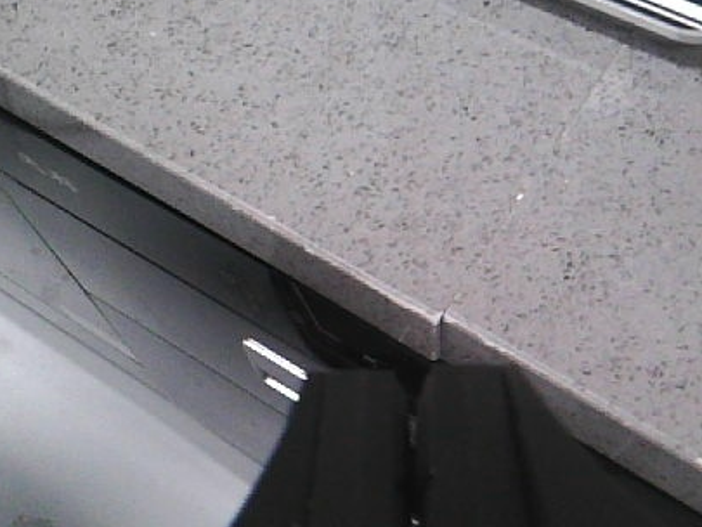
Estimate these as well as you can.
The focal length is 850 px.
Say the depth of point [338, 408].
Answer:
98 mm
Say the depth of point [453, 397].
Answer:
103 mm
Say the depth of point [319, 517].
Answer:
81 mm
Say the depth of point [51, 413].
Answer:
1205 mm
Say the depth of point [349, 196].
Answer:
330 mm
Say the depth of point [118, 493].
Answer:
1146 mm
